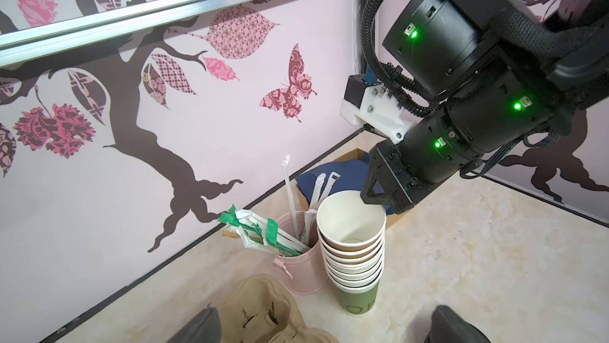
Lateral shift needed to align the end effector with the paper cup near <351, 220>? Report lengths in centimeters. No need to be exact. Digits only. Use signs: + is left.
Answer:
-4
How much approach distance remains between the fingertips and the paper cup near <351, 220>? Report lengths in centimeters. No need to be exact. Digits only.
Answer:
21
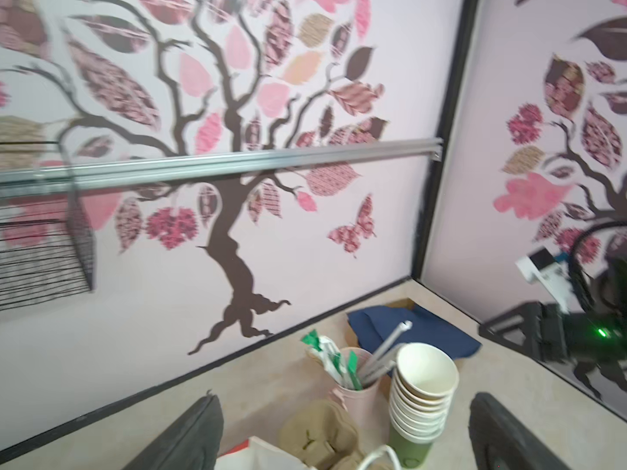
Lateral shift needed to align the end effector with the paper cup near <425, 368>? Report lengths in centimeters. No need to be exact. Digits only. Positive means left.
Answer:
-13
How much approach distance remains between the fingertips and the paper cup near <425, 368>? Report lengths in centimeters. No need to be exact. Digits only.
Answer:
26
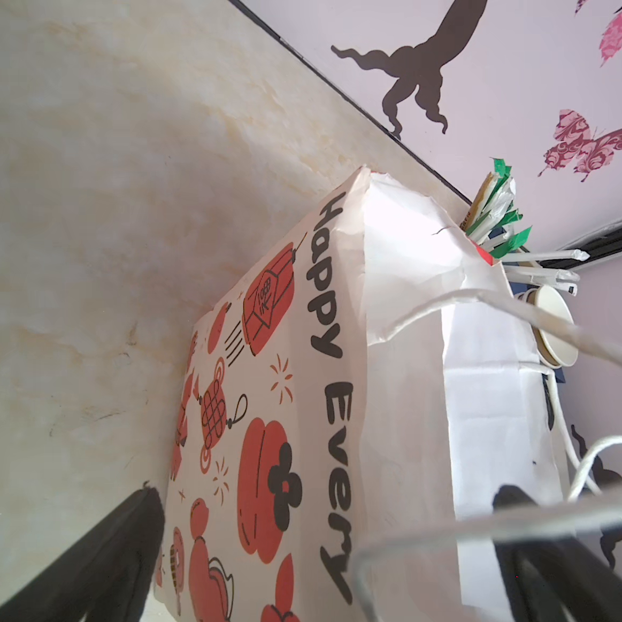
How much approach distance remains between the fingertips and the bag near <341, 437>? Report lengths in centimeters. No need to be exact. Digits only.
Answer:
3
